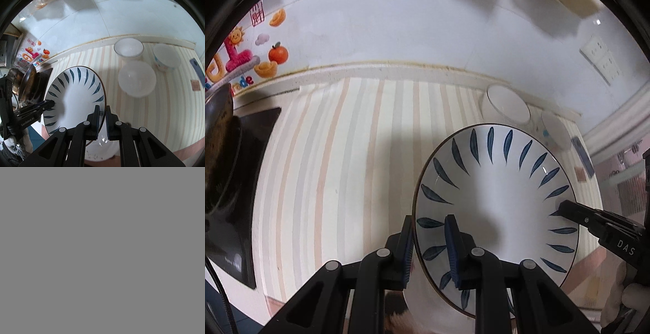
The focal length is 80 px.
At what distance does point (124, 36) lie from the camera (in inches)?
11.91

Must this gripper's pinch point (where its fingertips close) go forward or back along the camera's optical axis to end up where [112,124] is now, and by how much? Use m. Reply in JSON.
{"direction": "back", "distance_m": 0.048}

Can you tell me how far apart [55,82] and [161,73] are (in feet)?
1.174

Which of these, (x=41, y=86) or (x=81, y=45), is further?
(x=41, y=86)

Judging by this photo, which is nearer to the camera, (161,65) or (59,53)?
(161,65)

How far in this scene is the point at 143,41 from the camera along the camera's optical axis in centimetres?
29.9

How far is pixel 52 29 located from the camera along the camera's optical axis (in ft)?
0.868

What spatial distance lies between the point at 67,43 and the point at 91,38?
0.147 meters

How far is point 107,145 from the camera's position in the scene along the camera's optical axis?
0.209 meters

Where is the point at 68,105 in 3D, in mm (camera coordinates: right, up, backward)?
(-84, -46, -183)

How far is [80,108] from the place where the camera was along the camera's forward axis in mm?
163

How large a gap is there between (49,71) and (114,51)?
0.487 meters

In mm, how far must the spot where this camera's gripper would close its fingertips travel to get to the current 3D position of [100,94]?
28

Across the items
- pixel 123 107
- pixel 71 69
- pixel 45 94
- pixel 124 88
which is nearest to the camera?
pixel 71 69

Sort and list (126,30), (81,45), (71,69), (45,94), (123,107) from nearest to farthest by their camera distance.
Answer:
(71,69), (123,107), (126,30), (81,45), (45,94)

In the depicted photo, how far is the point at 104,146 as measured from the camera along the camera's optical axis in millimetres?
206

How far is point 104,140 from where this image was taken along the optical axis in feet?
0.701

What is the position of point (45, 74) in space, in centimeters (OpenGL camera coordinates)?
(-45.0, 10.1, -51.1)

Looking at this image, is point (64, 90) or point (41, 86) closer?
point (64, 90)

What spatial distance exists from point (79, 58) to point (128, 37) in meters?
0.274

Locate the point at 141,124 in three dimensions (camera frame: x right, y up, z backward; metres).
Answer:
(0.125, -0.116, -0.204)

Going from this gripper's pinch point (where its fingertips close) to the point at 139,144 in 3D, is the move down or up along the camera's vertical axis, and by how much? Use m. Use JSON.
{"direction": "down", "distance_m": 0.017}

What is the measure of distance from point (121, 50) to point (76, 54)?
27.4 centimetres

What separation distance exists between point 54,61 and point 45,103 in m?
0.484

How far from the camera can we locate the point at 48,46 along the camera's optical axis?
0.376 m

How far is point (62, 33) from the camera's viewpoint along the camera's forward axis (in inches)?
11.82

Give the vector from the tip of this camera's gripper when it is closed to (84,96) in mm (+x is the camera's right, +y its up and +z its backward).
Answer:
(-39, 16, -38)
